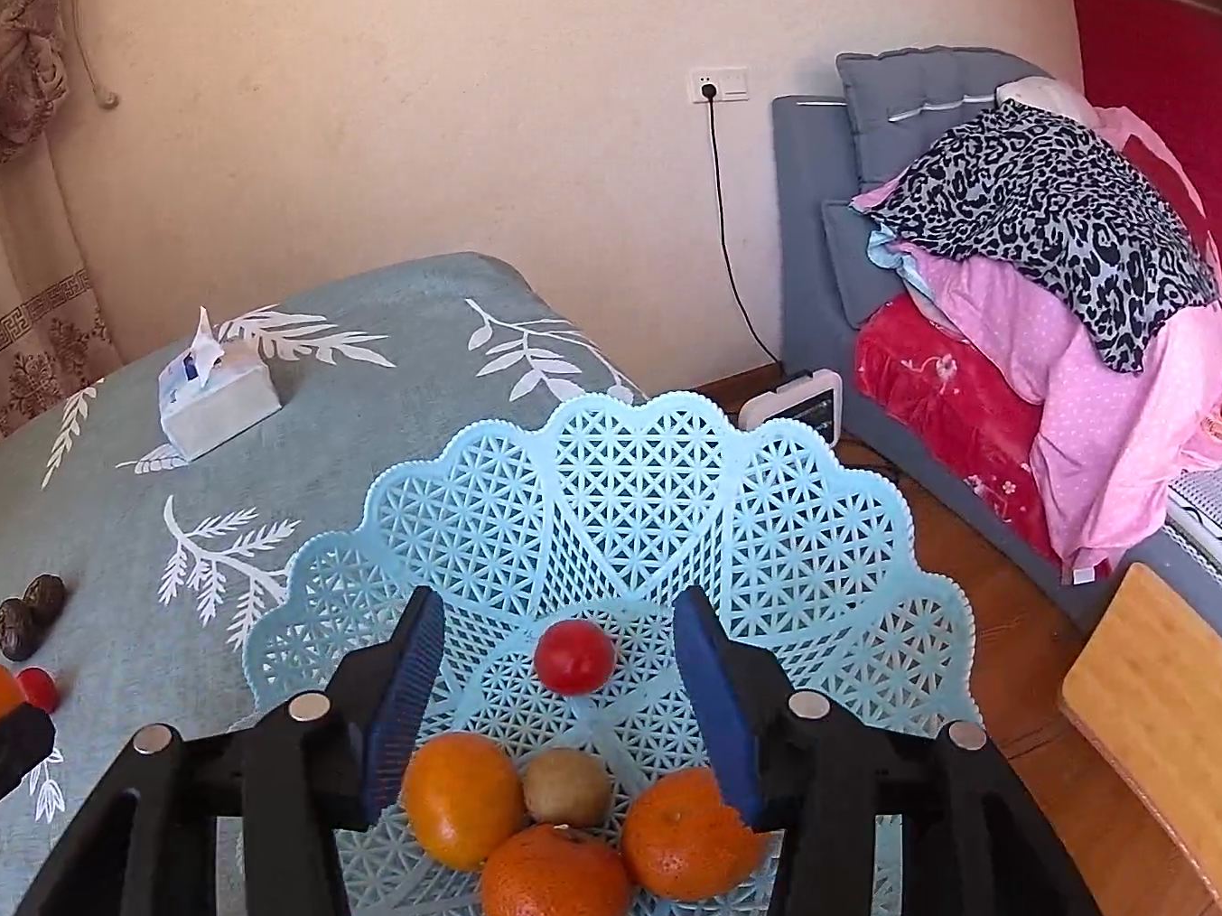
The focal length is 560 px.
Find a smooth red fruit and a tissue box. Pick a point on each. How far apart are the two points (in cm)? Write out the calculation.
Smooth red fruit: pixel (572, 653), depth: about 16.8 cm
Tissue box: pixel (210, 413), depth: about 36.2 cm
Gap across the image: about 28.2 cm
Depth gap = 36.2 - 16.8 = 19.4 cm
Distance = sqrt(gap across the image^2 + depth gap^2) = sqrt(28.2^2 + 19.4^2) = 34.2 cm
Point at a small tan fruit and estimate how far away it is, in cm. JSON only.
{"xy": [567, 784], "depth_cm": 13.4}
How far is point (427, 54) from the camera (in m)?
0.91
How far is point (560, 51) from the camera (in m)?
0.99
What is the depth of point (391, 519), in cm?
20.9
